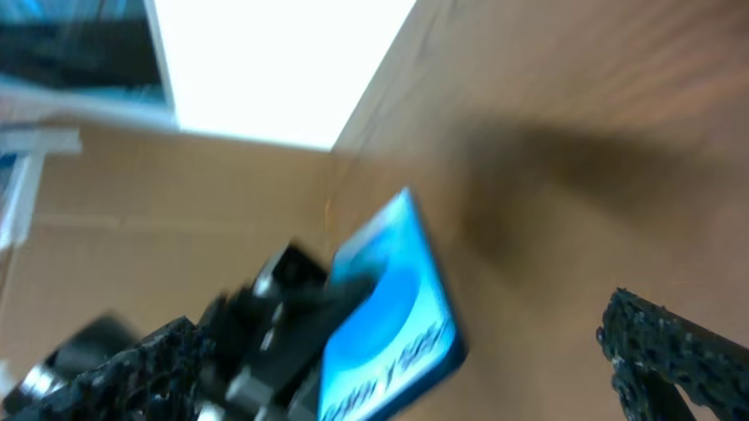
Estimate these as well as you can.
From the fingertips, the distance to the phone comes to 7.0 cm.
